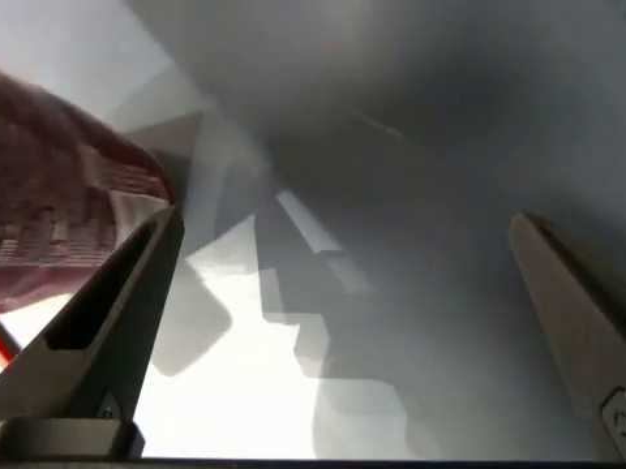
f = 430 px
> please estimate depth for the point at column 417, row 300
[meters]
0.186 m
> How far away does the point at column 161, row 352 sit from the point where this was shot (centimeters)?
18.9 cm
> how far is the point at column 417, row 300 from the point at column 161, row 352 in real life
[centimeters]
11.5 cm
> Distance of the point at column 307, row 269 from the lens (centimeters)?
18.9 cm
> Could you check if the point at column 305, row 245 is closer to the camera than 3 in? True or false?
False
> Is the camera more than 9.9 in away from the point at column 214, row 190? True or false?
False
